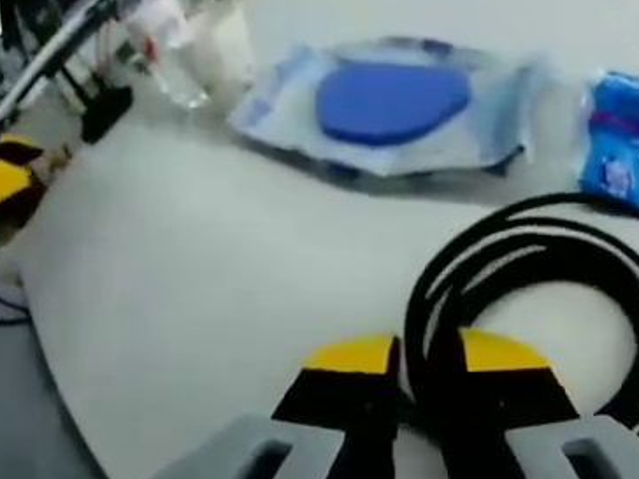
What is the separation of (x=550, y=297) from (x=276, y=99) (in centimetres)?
22.6

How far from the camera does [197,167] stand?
282mm

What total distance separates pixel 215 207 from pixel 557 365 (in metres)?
0.216

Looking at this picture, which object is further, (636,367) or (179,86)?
(179,86)

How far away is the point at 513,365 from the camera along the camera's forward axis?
0.277ft

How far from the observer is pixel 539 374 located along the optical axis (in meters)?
0.078

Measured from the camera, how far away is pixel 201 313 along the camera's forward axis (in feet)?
0.668

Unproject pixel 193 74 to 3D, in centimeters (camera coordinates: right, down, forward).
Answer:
(-10.4, -12.1, 26.0)

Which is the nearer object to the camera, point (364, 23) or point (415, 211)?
point (415, 211)

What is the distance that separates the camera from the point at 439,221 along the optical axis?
0.557ft

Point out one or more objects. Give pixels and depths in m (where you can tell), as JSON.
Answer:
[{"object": "cable coil", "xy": [564, 304]}, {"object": "counter", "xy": [241, 264], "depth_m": 0.210}]

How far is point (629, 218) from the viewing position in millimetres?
124

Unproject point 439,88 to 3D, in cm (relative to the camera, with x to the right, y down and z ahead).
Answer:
(7.0, -9.0, 20.0)

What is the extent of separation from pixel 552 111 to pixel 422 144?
7.9 centimetres

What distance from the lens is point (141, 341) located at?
0.699ft

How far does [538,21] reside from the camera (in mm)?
214

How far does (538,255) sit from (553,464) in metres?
0.102

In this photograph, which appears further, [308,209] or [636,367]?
[308,209]
